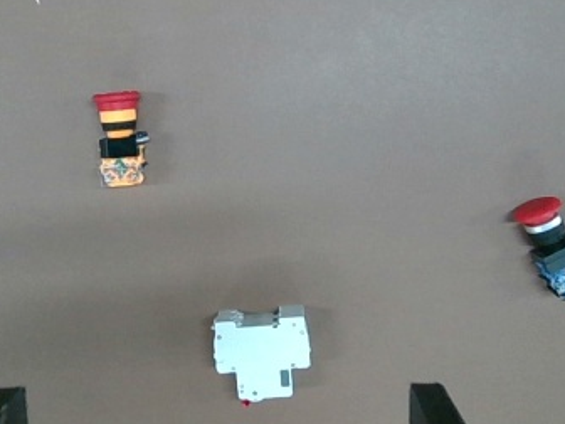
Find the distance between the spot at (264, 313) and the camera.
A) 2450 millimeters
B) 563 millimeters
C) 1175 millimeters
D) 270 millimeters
B
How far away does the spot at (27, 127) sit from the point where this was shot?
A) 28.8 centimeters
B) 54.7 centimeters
B
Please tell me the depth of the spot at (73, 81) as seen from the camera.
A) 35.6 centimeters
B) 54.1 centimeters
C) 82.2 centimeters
B
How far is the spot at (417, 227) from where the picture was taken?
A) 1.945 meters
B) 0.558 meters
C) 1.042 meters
B
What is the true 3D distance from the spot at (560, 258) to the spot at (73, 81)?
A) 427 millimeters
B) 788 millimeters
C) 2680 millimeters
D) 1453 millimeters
A
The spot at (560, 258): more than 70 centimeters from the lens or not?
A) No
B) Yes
A
